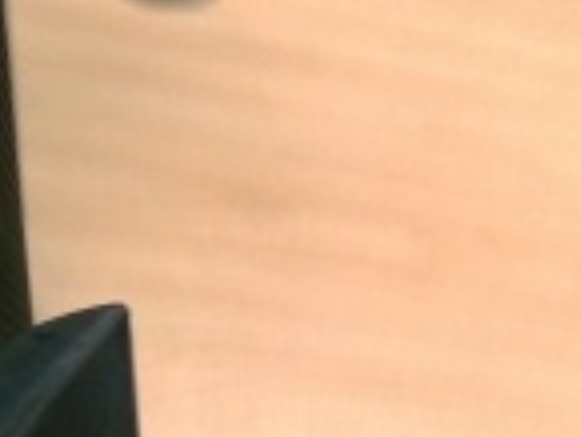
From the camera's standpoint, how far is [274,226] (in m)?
0.286

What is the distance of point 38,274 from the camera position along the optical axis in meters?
0.262

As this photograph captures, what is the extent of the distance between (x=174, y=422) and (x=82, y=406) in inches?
5.86

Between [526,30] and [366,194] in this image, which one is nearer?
[366,194]

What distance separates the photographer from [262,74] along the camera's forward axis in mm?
358

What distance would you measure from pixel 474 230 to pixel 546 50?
0.140 m

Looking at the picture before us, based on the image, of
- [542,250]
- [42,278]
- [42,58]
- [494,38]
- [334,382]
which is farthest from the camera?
[494,38]

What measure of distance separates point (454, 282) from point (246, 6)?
189 mm

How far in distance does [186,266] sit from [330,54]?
5.67 inches

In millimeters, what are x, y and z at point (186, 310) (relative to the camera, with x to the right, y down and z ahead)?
(-29, 27, 255)

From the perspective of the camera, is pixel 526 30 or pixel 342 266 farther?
pixel 526 30

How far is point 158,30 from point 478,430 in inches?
9.03

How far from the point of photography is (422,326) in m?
0.255

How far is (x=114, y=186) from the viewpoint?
0.296 metres

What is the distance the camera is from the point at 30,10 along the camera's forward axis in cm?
38.4

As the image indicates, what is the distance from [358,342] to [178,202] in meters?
0.082

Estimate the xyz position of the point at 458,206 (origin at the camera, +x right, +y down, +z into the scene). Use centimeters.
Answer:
(5.9, -0.4, 30.1)

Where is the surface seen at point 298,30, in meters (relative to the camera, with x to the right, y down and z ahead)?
(0.005, -0.081, 0.389)

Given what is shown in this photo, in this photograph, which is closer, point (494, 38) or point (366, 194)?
point (366, 194)

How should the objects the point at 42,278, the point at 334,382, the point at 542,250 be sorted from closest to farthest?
the point at 334,382 → the point at 42,278 → the point at 542,250

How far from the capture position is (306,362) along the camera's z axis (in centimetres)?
24.2

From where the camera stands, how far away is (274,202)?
0.969 feet

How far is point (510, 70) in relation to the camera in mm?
378
